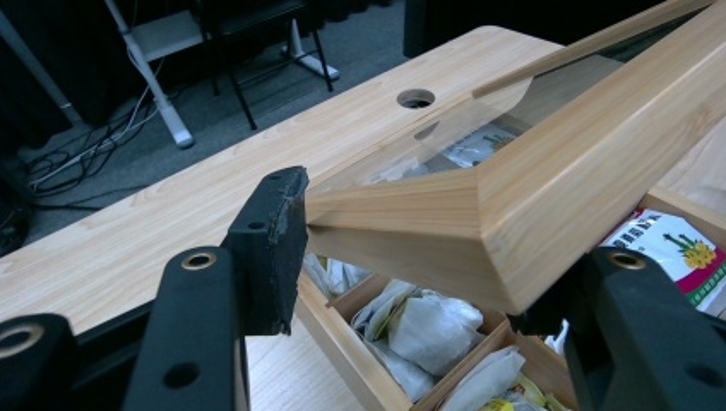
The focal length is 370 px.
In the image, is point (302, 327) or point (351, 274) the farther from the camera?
point (302, 327)

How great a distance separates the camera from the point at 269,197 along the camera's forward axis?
0.098m

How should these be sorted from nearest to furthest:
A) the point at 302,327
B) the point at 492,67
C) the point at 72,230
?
1. the point at 302,327
2. the point at 72,230
3. the point at 492,67

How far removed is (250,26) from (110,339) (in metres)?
1.623

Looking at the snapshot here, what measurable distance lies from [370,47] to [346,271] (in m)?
2.165

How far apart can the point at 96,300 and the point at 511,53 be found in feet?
1.939

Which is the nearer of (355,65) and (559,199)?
(559,199)

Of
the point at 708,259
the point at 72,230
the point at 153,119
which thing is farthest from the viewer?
the point at 153,119

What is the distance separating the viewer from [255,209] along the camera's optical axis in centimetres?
9.2

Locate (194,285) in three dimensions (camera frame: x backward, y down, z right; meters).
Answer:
(-0.070, 0.015, -0.032)

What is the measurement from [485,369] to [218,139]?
5.475ft

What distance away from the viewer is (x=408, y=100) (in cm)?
48.9

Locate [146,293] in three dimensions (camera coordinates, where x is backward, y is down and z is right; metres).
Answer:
(-0.315, 0.075, -0.185)

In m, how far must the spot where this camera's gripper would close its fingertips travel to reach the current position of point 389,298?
0.112

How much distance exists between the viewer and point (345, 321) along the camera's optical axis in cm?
21.4

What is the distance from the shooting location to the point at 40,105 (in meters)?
1.718

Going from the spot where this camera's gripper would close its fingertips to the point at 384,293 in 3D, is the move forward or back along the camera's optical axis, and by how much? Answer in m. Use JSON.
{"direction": "forward", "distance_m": 0.102}

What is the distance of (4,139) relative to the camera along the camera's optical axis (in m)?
1.599

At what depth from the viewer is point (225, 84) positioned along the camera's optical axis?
2.000 meters

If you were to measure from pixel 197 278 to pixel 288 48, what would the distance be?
7.398 feet

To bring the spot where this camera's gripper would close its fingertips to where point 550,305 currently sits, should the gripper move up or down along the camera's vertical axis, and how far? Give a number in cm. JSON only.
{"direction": "down", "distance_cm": 2.0}

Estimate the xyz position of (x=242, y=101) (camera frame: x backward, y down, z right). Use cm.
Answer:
(-159.1, -44.6, -51.8)

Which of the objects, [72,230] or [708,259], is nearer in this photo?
[708,259]

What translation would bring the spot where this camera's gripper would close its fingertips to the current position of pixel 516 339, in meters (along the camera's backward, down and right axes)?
(-0.081, 0.068, 0.070)

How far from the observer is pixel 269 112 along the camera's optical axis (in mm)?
1768

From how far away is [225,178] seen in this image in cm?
41.1

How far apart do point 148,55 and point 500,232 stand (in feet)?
6.558
